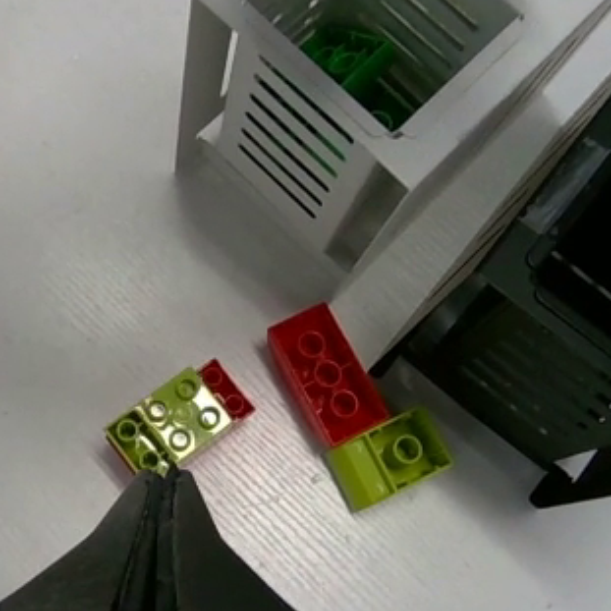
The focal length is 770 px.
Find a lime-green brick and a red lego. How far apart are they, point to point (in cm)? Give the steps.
Lime-green brick: at (403, 450), depth ≈ 36.6 cm
Red lego: at (338, 399), depth ≈ 36.6 cm
Offset across the image ≈ 3.9 cm
Depth offset = 36.6 - 36.6 = 0.0 cm
Distance = √(offset across the image² + depth offset²) = √(3.9² + 0.0²) = 3.9 cm
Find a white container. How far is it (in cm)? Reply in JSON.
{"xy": [482, 8], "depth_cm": 29.5}
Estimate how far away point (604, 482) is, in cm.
32.3
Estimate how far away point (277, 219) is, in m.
0.393
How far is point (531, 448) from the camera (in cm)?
36.4
